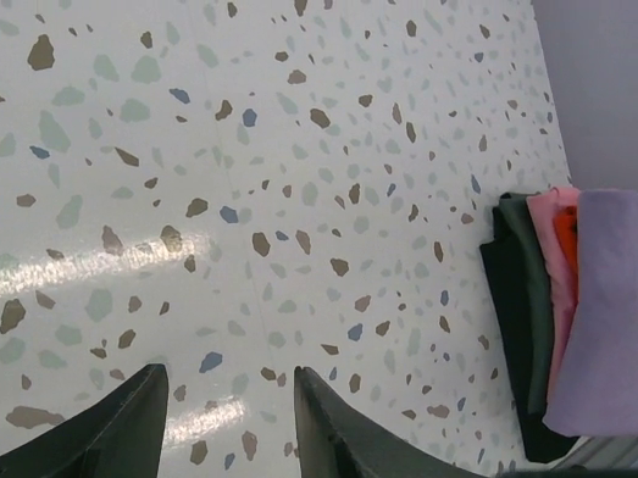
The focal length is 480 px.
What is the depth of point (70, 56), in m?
0.301
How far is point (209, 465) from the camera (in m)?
0.323
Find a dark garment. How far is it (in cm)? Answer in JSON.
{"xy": [511, 305], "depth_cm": 48.4}
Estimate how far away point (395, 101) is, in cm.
45.5
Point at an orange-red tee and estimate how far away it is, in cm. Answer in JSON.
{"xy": [571, 257], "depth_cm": 44.8}
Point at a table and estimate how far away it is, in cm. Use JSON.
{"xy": [223, 378], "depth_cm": 33.4}
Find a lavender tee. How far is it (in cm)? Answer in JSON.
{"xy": [604, 329], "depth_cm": 41.8}
